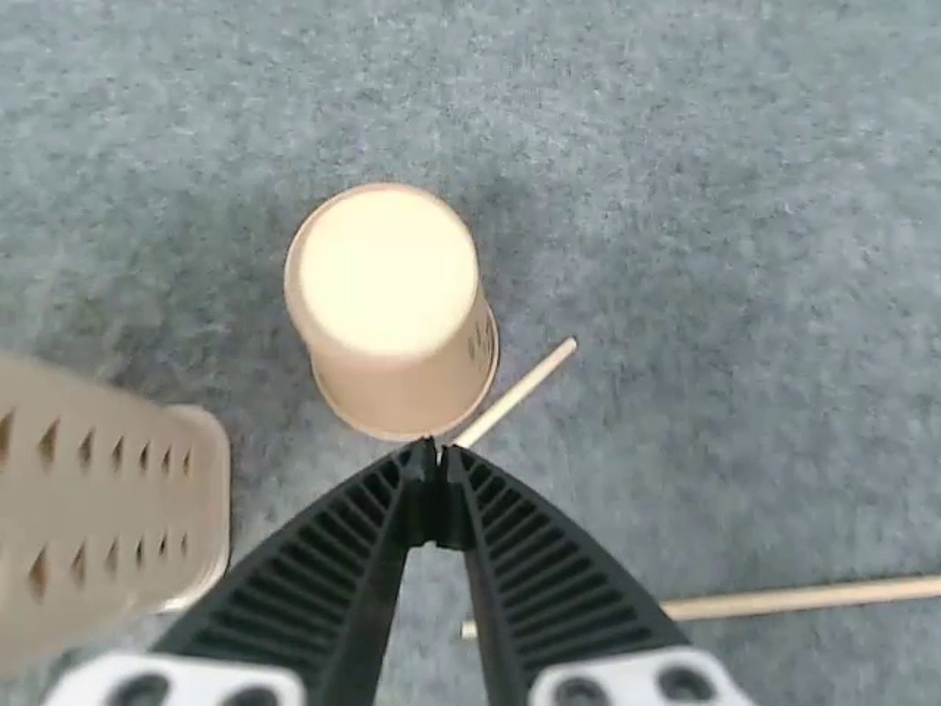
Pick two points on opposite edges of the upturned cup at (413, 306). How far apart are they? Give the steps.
Physical size: about 5.2 cm
Endpoints: (302, 336), (481, 288)
Size in the image = sqrt((481 - 302)^2 + (336 - 288)^2) = 185 px
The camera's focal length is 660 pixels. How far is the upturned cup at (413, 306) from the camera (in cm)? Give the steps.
Distance = focal length * physical size / size in the image = 660 * 5.2 / 185 = 18.6 cm
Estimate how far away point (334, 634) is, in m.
0.085
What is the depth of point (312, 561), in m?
0.097
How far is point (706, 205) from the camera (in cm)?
28.6
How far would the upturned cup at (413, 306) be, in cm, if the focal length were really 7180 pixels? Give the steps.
Distance = focal length * physical size / size in the image = 7180 * 5.2 / 185 = 201.8 cm
